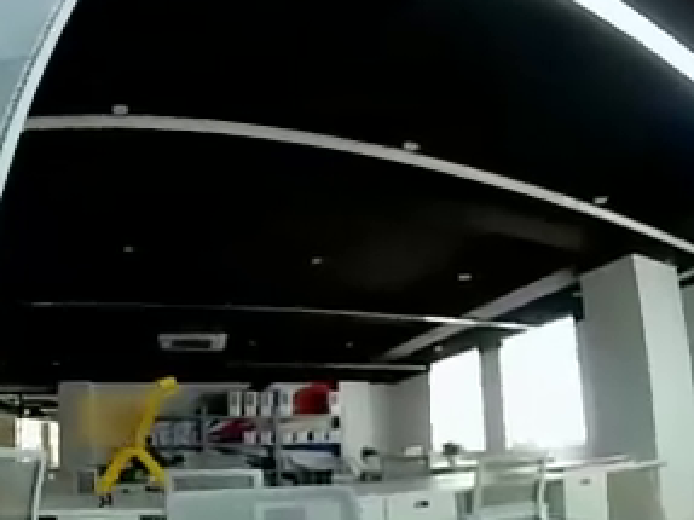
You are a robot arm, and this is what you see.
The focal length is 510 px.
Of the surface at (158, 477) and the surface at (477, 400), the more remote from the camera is the surface at (477, 400).
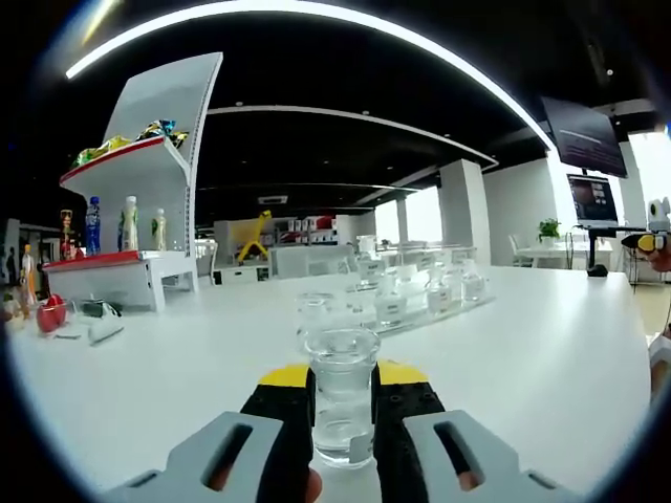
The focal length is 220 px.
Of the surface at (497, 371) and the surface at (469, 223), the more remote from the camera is the surface at (469, 223).
